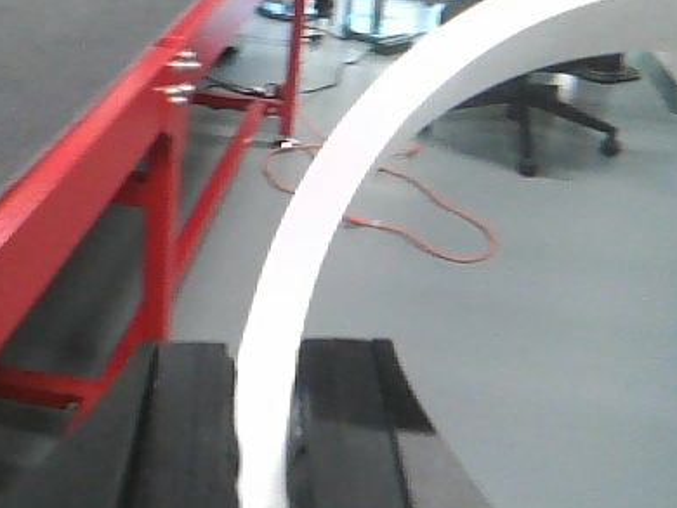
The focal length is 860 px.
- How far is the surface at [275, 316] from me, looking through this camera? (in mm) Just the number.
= 109
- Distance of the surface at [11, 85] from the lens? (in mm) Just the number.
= 948
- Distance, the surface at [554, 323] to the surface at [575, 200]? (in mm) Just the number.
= 629
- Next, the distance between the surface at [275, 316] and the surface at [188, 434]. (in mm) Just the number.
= 21
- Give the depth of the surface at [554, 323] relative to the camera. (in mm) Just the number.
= 2021
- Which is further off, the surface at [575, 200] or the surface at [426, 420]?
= surface at [575, 200]
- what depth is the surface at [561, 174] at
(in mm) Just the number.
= 2675
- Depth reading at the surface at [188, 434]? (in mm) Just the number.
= 94
